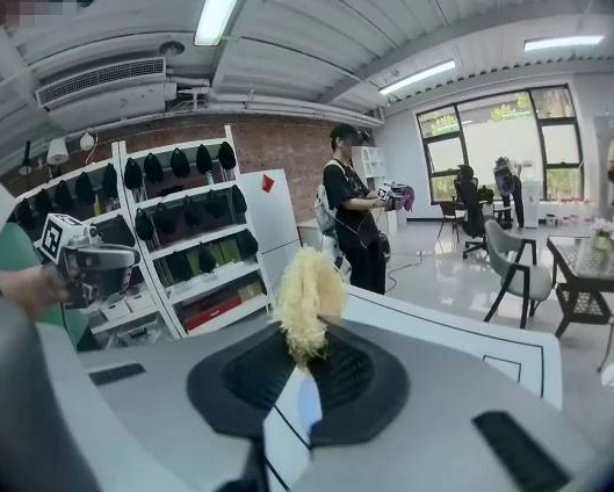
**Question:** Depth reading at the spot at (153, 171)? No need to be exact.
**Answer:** 1.0 m.

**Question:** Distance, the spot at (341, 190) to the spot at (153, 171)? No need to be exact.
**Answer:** 1.5 m.

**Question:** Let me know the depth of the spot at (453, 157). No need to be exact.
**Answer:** 2.8 m.

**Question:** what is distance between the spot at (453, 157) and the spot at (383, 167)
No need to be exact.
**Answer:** 1.6 m.

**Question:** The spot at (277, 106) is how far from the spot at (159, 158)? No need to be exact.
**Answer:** 1.7 m.

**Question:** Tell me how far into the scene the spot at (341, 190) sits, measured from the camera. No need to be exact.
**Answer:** 1.1 m.

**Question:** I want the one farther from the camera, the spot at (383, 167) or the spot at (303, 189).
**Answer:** The spot at (383, 167).

